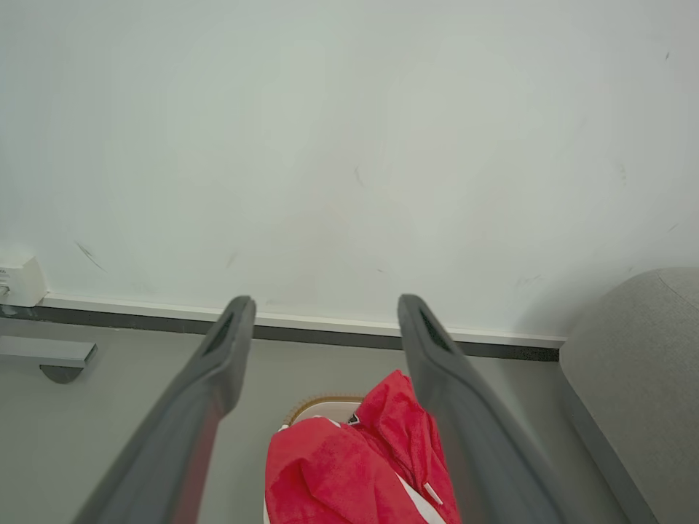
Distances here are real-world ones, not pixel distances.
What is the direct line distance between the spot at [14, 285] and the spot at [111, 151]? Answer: That's roughly 32.5 centimetres.
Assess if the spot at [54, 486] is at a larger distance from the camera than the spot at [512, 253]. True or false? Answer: False.
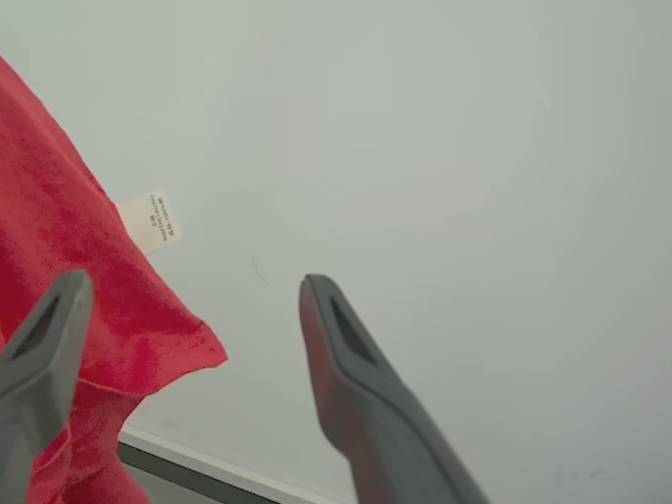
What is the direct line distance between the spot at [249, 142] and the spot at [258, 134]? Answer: That's roughly 1.4 centimetres.
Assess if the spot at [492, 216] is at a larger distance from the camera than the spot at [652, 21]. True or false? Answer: True.
